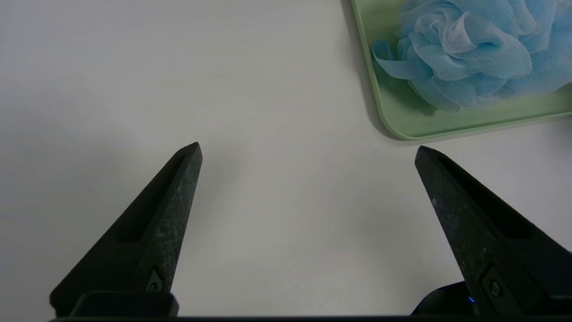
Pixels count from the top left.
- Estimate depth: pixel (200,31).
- About 27.9cm.
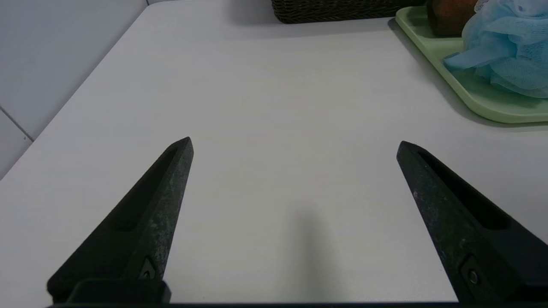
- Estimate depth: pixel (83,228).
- About 20.1cm.
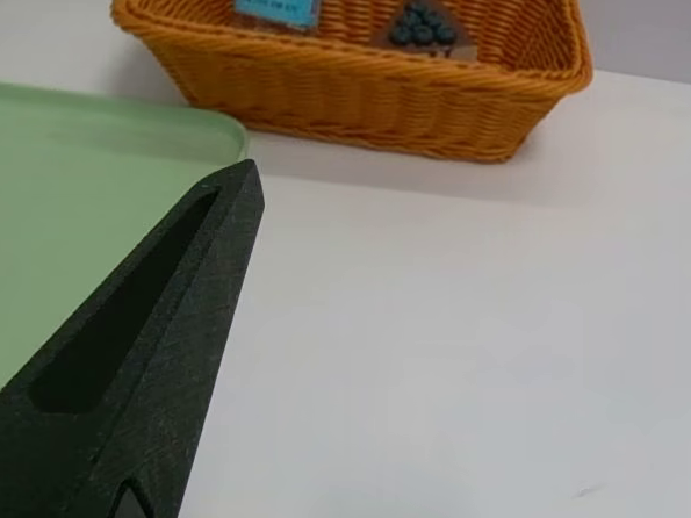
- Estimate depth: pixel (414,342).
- About 39.7cm.
